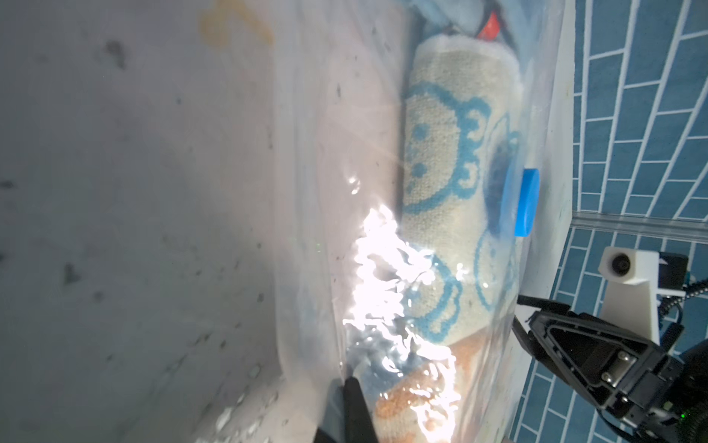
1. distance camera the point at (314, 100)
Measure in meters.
Around 0.086m.
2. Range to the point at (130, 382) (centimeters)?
About 5.9cm.
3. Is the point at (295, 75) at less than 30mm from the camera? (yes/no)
No
